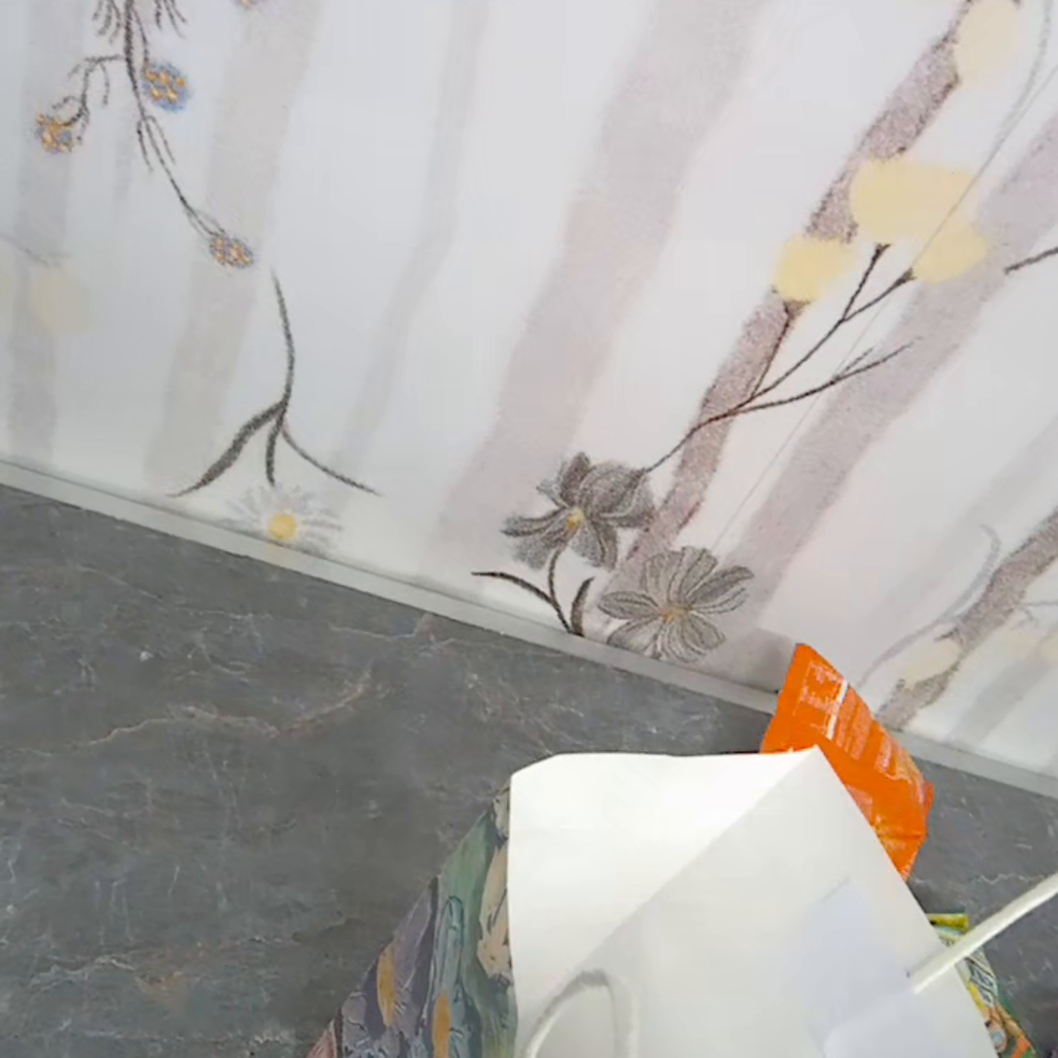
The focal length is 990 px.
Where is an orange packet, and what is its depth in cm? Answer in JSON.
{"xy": [824, 718], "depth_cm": 64.9}
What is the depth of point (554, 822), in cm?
28.4
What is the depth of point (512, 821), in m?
0.266
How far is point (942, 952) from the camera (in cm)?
26.7
